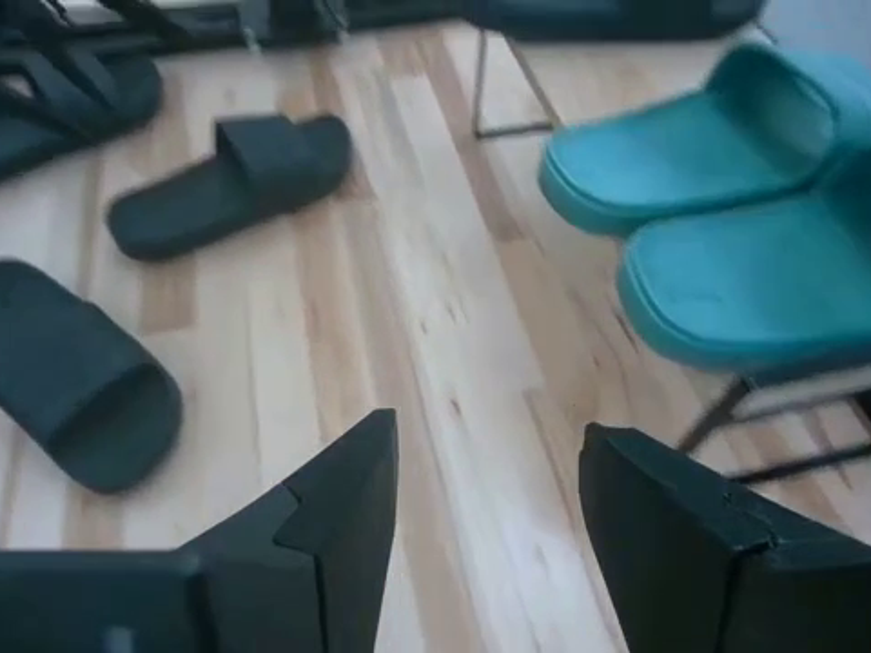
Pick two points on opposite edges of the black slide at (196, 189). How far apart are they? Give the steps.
Physical span ≈ 23.5 cm
Endpoints: (107, 224), (347, 131)
Span in the image = √((347 − 107)² + (224 − 131)²) = 257 px
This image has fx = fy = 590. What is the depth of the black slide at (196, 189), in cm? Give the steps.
Distance from the camera = focal length × physical span ÷ span in the image = 590 × 23.5 ÷ 257 = 53.9 cm
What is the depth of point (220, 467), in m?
0.417
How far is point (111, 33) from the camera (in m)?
0.692
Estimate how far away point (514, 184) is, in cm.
58.0
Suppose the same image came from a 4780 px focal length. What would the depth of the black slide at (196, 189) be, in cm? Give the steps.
Distance from the camera = focal length × physical span ÷ span in the image = 4780 × 23.5 ÷ 257 = 437.1 cm
